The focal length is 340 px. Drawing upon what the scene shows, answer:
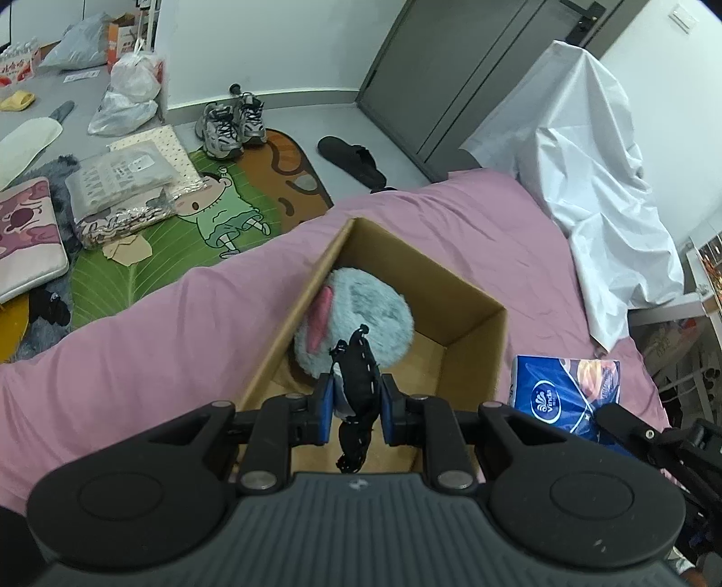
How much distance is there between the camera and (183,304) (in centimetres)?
25.9

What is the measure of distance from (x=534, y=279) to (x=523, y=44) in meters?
0.947

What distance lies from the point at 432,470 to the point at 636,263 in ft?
2.678

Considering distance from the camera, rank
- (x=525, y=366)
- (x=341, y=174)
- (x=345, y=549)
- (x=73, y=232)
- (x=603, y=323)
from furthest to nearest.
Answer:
(x=341, y=174) > (x=73, y=232) > (x=603, y=323) > (x=525, y=366) > (x=345, y=549)

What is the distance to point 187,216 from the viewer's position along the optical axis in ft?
2.624

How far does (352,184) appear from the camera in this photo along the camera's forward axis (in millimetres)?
1109

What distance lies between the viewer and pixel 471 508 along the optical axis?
0.050 metres

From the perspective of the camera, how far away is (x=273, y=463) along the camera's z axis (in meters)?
0.065

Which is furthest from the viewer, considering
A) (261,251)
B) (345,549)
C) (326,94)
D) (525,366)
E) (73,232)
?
(326,94)

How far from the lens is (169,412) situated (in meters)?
0.218

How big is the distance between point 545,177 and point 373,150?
85.5cm

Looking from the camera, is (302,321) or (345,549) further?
(302,321)

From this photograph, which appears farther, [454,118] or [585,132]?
[454,118]

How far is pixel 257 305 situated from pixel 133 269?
0.599 m

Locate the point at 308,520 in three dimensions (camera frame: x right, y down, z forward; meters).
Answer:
(-0.008, 0.038, 0.049)

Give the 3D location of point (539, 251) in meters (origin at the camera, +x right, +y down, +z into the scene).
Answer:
(0.312, -0.086, 0.511)

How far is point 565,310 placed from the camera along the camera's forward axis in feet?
1.529

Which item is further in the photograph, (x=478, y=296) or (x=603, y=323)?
(x=603, y=323)

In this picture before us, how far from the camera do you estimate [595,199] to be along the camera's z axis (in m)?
0.617

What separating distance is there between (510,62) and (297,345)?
3.943 feet

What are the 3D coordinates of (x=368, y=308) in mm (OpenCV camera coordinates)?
(8, 5, 246)

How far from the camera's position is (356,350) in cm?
14.8

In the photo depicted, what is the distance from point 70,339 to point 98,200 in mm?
653
